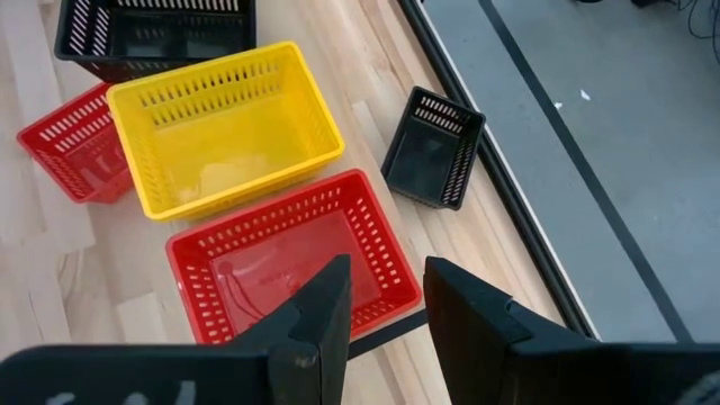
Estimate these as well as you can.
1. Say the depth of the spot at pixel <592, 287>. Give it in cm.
142.9cm
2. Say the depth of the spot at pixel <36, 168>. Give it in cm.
45.1cm
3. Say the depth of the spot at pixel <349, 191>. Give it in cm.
30.4cm
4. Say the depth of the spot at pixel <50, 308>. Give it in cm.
40.8cm
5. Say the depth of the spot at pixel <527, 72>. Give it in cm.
171.1cm
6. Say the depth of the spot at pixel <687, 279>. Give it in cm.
152.4cm
